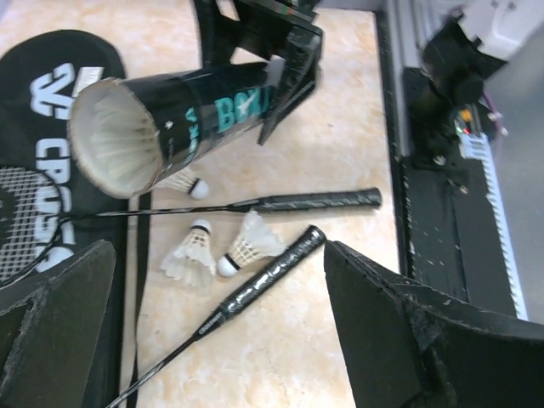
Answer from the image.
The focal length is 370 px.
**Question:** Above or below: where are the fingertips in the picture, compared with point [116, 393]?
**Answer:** above

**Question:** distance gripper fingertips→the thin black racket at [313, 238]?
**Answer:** ~33.5 cm

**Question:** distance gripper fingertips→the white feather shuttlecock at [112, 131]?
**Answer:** ~11.9 cm

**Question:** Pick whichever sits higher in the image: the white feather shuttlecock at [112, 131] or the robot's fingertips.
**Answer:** the white feather shuttlecock at [112, 131]

